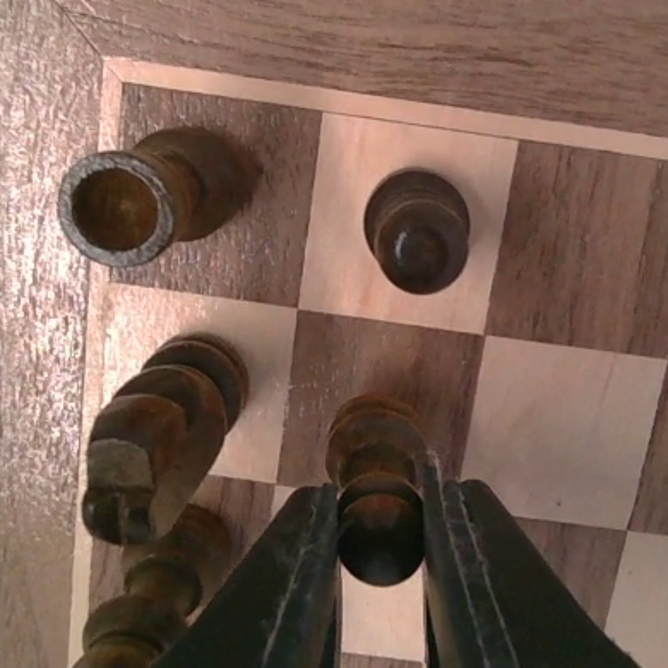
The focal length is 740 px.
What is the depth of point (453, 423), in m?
0.119
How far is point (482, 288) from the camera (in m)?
0.114
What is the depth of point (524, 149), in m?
0.110
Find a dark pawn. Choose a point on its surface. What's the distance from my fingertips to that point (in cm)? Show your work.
Where the fingertips would meet: at (396, 524), depth ≈ 9.5 cm
Dark pawn: at (417, 214), depth ≈ 8.6 cm
Forward = object depth - fingertip depth = 8.6 - 9.5 = -0.9 cm
Right of the fingertips ≈ 0.2 cm
Down from the fingertips ≈ -4.0 cm
Total distance = √(forward² + right² + down²) = √((-0.9)² + 0.2² + (-4.0)²) = 4.1 cm
